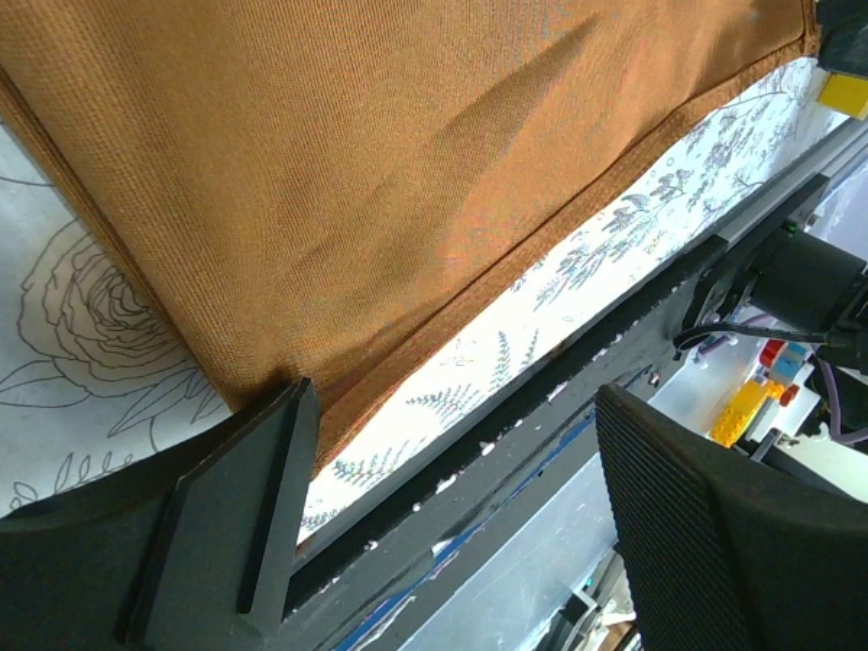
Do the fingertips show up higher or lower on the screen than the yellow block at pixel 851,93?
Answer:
lower
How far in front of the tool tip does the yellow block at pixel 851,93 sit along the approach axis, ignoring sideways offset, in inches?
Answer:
9.9 in
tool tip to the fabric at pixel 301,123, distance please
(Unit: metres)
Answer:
0.070 m
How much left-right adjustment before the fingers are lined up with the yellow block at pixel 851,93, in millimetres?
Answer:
right 234 mm
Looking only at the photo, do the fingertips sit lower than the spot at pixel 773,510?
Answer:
no
